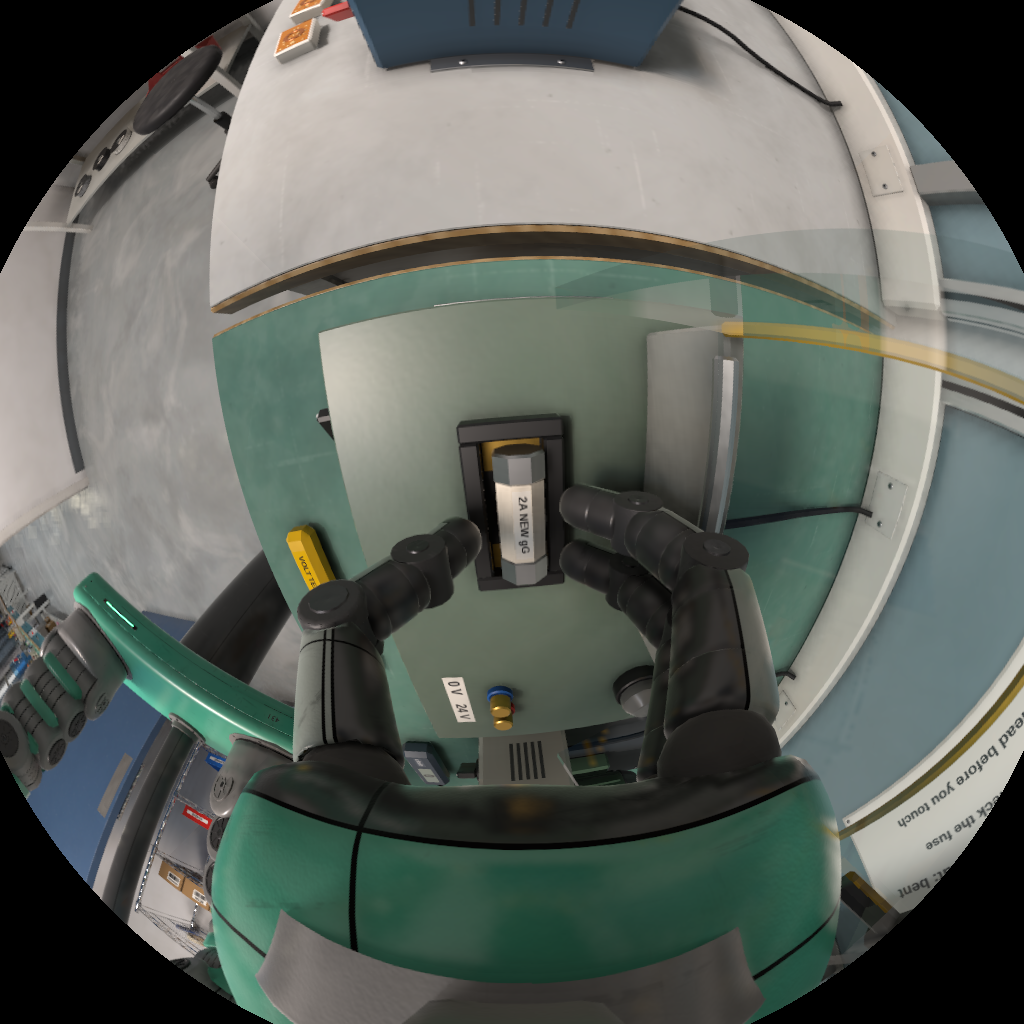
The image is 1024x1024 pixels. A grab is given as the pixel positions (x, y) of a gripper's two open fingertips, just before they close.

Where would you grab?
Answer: [[267, 58], [338, 27]]

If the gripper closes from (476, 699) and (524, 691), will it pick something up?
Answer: Yes

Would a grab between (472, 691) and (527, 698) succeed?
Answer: Yes

